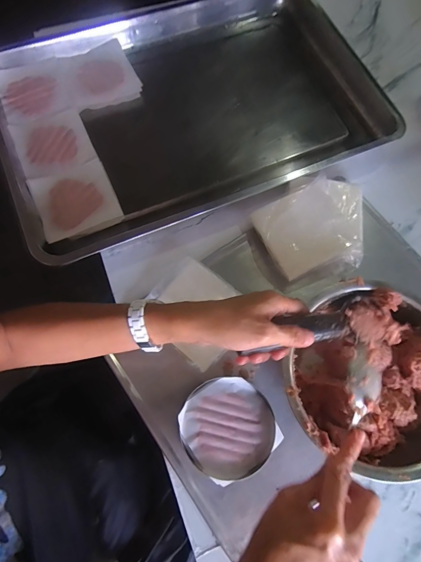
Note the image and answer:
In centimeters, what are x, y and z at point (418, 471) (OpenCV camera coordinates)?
(21.8, 20.0, 32.8)

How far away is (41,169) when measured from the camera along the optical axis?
1.572ft

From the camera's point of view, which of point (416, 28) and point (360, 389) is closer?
point (360, 389)

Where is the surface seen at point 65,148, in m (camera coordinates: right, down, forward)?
(-0.223, -0.203, 0.494)

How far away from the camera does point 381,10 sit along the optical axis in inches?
25.94

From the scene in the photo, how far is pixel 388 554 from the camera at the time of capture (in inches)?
14.27

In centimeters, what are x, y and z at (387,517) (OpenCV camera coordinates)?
(21.2, 28.4, 37.2)

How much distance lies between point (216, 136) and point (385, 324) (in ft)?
1.32

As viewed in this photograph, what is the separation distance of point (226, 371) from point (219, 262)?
0.507ft

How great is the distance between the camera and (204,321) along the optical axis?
0.901ft

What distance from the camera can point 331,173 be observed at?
0.53m

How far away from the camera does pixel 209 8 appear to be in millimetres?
601

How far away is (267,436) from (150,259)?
0.28 meters

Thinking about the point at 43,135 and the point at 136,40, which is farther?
the point at 136,40

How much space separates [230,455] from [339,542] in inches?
6.51

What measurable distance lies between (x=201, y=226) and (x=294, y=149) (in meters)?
0.21

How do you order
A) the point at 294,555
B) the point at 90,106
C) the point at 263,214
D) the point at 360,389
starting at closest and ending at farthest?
1. the point at 294,555
2. the point at 360,389
3. the point at 263,214
4. the point at 90,106

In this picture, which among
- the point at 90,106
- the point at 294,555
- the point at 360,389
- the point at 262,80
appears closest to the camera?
the point at 294,555

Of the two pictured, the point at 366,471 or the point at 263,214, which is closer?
the point at 366,471

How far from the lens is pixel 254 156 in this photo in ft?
1.75

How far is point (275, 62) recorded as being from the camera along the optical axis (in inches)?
23.81

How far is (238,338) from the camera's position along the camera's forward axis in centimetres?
27.4

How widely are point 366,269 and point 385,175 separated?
0.520 ft
